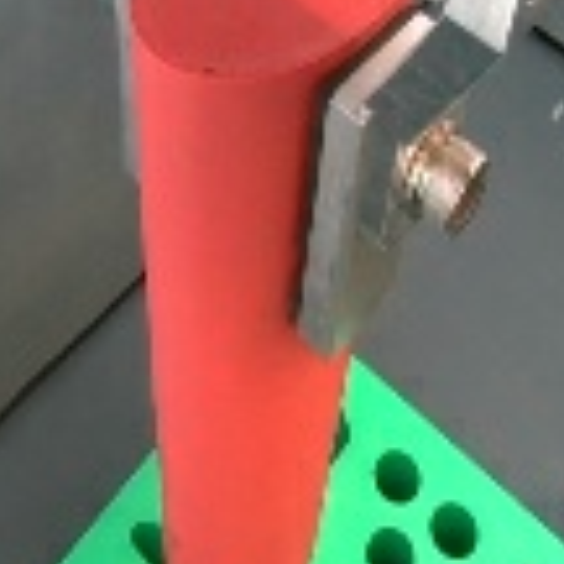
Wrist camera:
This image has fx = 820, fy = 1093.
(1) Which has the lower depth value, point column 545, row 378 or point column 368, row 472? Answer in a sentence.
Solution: Point column 368, row 472 is the nearer one.
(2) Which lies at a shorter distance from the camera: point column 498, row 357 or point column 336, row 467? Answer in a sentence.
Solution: Point column 336, row 467 is the nearer one.
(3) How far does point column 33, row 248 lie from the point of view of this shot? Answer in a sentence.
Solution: It's roughly 17.6 inches from the lens.
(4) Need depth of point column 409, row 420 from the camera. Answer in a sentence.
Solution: I'd estimate 15.7 inches.
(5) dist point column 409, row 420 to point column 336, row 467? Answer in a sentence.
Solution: It comes to 1.7 inches.
